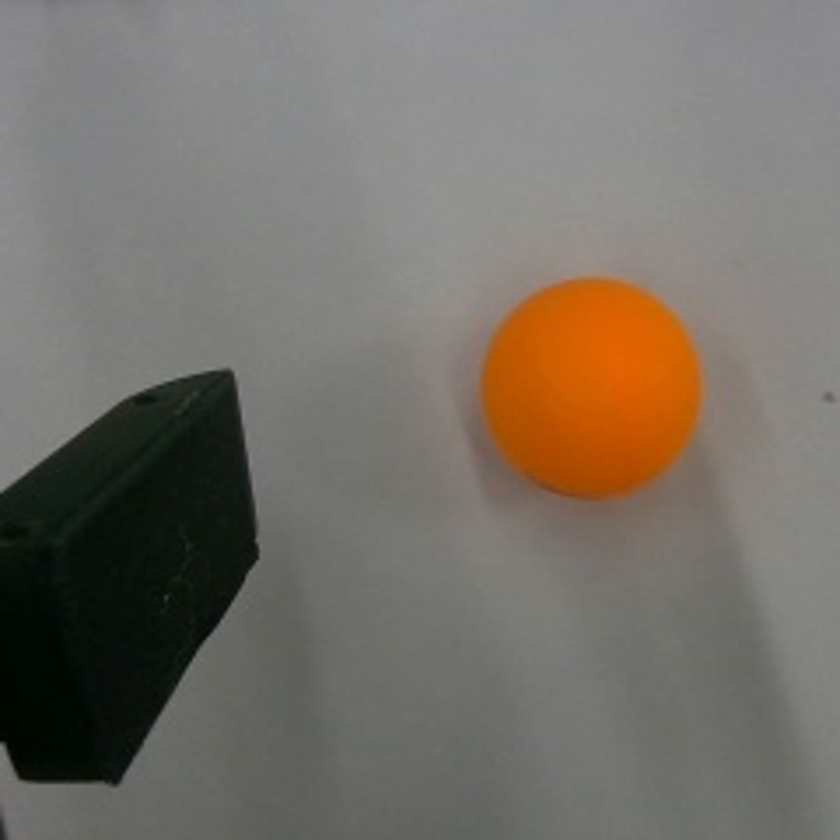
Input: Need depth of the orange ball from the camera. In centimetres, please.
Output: 12.4 centimetres.
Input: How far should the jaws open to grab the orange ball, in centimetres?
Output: 3.8 centimetres.
